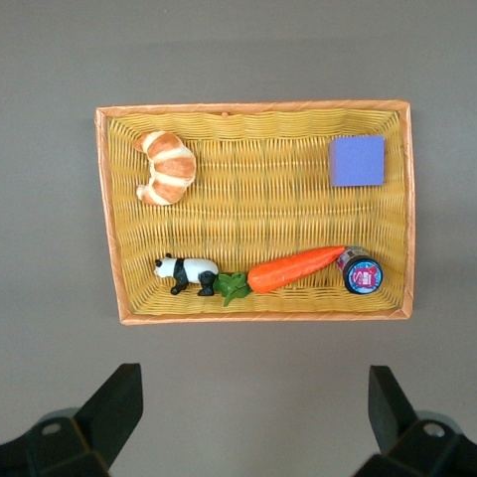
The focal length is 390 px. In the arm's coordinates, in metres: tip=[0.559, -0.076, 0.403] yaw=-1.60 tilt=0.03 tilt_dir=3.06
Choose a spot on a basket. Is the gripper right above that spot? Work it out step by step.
Basket: at (261, 203)
Where the gripper would land: (273, 254)
Error right in the image: about -0.014 m
Error up in the image: about 0.075 m
Image right, in the arm's axes = (cos(yaw), sin(yaw)) = (cos(-1.60), sin(-1.60)) = (-0.029, -1.000)
Image up, in the arm's axes = (-sin(yaw), cos(yaw)) = (1.000, -0.029)
Move = error right * image right + error up * image up = -0.014 * (-0.029, -1.000) + 0.075 * (1.000, -0.029) = (0.075, 0.012) m
New position = tip + move = (0.559, -0.076) + (0.075, 0.012) = (0.634, -0.064) m
Distance to move = sqrt(0.075^2 + 0.012^2) = 0.076 m
Lined up (within 0.02 m)? 0.076 >= 0.02, so no
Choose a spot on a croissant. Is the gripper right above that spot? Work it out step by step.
Croissant: at (173, 163)
Where the gripper would land: (273, 254)
Error right in the image: about -0.126 m
Error up in the image: about 0.128 m
Image right, in the arm's axes = (cos(yaw), sin(yaw)) = (cos(-1.60), sin(-1.60)) = (-0.029, -1.000)
Image up, in the arm's axes = (-sin(yaw), cos(yaw)) = (1.000, -0.029)
Move = error right * image right + error up * image up = -0.126 * (-0.029, -1.000) + 0.128 * (1.000, -0.029) = (0.132, 0.122) m
New position = tip + move = (0.559, -0.076) + (0.132, 0.122) = (0.691, 0.046) m
Distance to move = sqrt(0.132^2 + 0.122^2) = 0.180 m
Lined up (within 0.02 m)? 0.180 >= 0.02, so no
